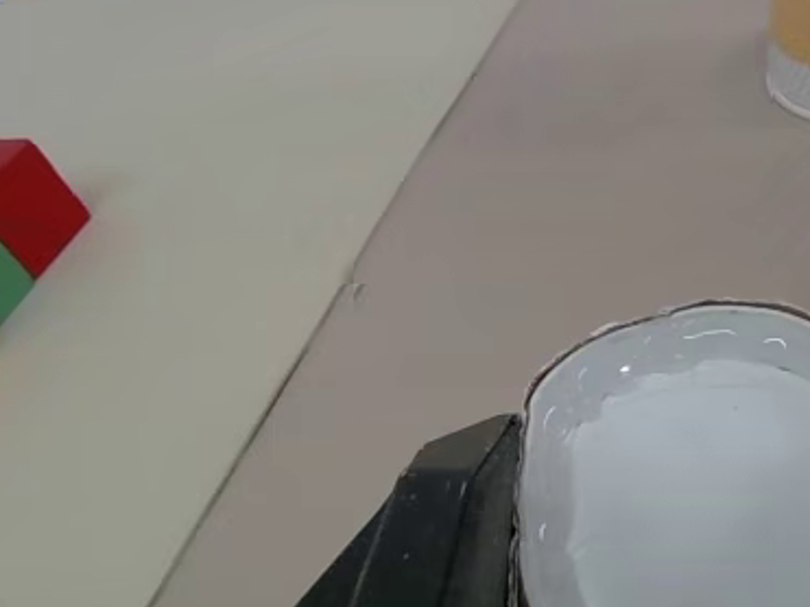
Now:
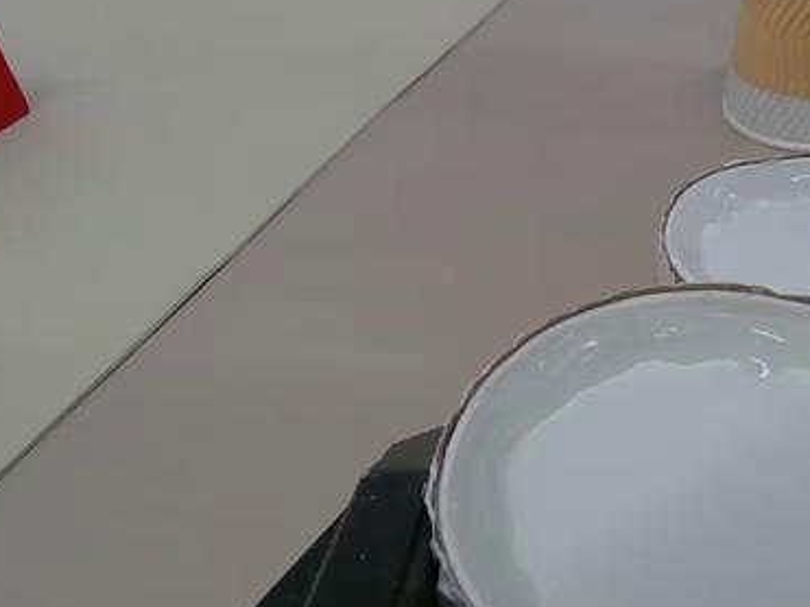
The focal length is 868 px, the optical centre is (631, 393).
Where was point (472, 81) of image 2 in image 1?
[505, 102]
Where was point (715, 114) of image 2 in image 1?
[761, 95]
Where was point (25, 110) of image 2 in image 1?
[85, 217]
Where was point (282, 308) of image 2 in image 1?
[362, 398]
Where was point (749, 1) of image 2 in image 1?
out of view
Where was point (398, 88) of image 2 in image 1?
[432, 124]
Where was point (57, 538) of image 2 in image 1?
out of view
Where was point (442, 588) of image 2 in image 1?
on the gripper
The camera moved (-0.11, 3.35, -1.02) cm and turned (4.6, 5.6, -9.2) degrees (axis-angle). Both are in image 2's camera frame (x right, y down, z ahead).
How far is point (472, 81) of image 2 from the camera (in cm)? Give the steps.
Same point in image 1: (505, 102)
Lens distortion: small
Without the rotation = (505, 102) rotated by (-4.6, -5.6, 9.2) degrees = (464, 150)
Shift in y = 150 − 81 = 69 px
Pixels from centre = 150 − 393 = -243 px
Depth = (focal length × move down − pixels from centre × move ahead) / shift = (868 × 3.35 − (-243) × (-1.02)) / 69 = (2907.8 − 247.86) / 69 = 2659.94 / 69 = 38.5 cm
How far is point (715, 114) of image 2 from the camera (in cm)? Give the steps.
Same point in image 1: (761, 95)
Lens distortion: small
Without the rotation = (761, 95) rotated by (-4.6, -5.6, 9.2) degrees = (712, 191)
Shift in y = 191 − 114 = 77 px
Pixels from centre = 191 − 393 = -202 px
Depth = (focal length × move down − pixels from centre × move ahead) / shift = (868 × 3.35 − (-202) × (-1.02)) / 77 = (2907.8 − 206.04) / 77 = 2701.76 / 77 = 35.1 cm
